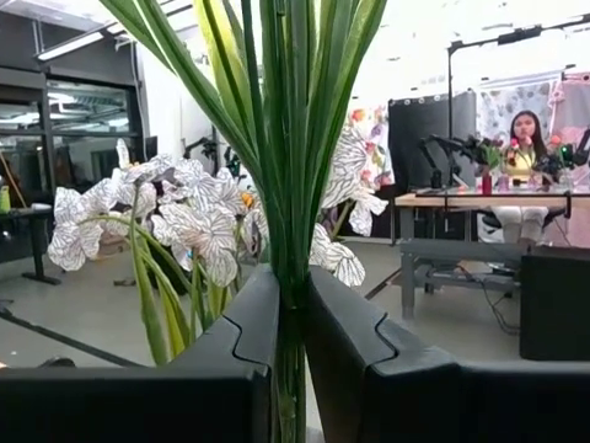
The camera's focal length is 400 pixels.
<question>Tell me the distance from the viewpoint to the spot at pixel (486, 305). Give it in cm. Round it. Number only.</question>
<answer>290</answer>
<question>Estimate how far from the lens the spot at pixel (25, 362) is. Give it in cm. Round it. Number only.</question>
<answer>217</answer>
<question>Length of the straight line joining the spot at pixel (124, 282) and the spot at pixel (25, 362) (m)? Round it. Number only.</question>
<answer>1.58</answer>
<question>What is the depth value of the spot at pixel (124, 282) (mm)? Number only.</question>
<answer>3730</answer>
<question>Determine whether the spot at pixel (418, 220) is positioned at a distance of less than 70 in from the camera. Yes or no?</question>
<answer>No.</answer>
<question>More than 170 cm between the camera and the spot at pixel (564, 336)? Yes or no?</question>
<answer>Yes.</answer>
